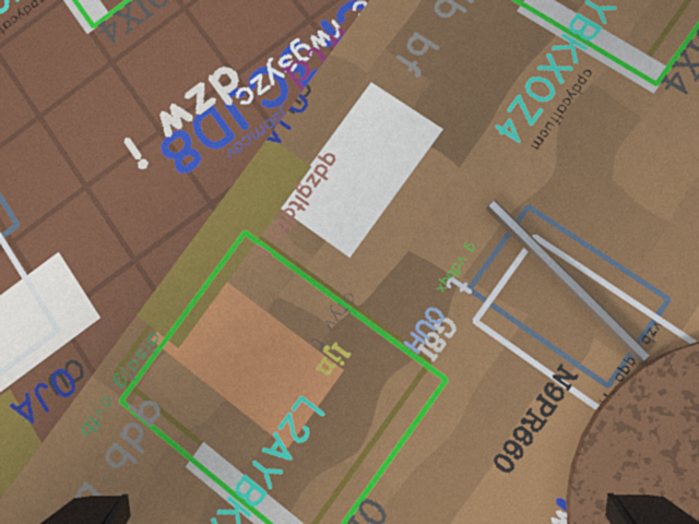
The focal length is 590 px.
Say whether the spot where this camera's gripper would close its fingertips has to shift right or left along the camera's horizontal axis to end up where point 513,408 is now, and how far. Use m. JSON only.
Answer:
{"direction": "right", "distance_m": 0.043}

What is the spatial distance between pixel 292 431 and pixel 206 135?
94 mm

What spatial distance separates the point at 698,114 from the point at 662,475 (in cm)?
10.1

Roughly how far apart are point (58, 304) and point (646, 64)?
0.191m

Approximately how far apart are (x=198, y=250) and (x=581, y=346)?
115 millimetres

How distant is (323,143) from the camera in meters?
0.180

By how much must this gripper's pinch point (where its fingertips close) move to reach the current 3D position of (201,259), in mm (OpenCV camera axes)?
(-48, -42, 80)

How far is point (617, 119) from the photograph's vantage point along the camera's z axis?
171 millimetres

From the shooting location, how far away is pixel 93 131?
0.189 meters

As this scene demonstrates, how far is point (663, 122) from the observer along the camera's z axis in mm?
170

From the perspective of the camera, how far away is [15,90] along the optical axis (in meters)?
0.194

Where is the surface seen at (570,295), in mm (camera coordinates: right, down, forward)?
(63, 9, 166)

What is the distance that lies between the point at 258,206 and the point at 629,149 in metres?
0.110

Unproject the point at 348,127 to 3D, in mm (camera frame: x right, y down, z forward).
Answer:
(0, -41, 179)

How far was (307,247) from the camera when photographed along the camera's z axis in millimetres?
176

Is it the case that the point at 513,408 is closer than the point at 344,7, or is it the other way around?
the point at 513,408

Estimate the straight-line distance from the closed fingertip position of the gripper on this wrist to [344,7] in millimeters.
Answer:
148

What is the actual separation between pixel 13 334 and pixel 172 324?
51mm

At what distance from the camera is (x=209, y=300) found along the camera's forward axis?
0.177m

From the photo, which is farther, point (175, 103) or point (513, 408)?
point (175, 103)

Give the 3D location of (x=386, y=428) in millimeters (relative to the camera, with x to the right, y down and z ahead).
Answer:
(10, 47, 167)

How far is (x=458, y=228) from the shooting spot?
172 millimetres

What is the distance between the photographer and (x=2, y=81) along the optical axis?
0.194 m
